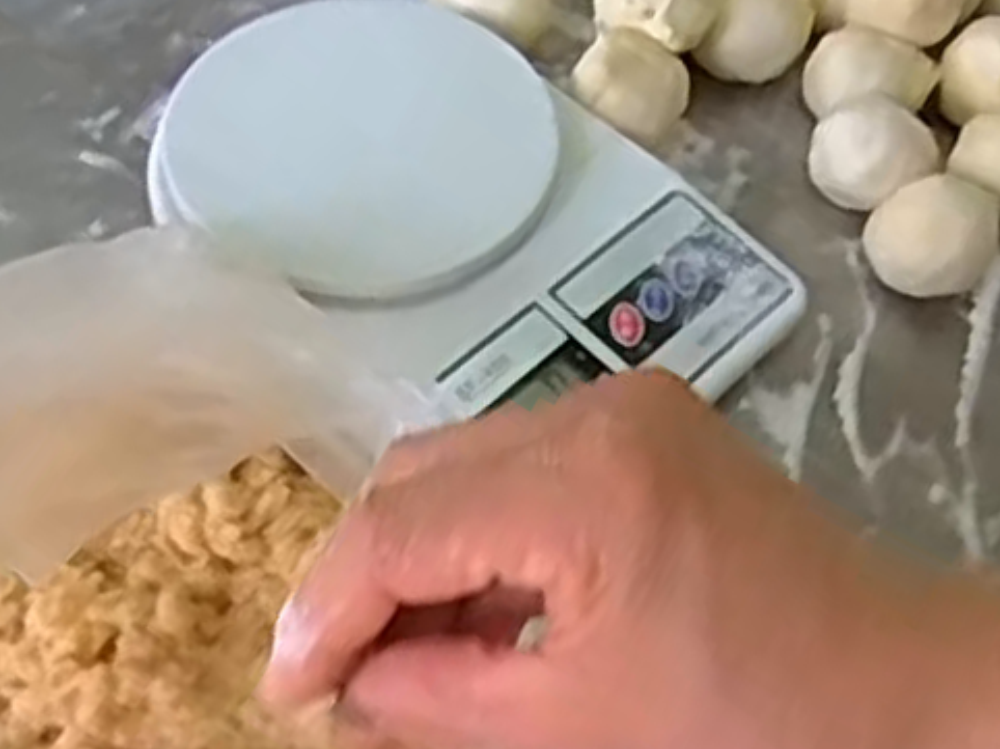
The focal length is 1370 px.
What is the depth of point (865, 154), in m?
0.494
